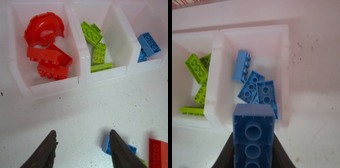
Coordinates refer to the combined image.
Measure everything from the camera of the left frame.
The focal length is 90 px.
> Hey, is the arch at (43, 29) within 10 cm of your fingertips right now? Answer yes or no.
no
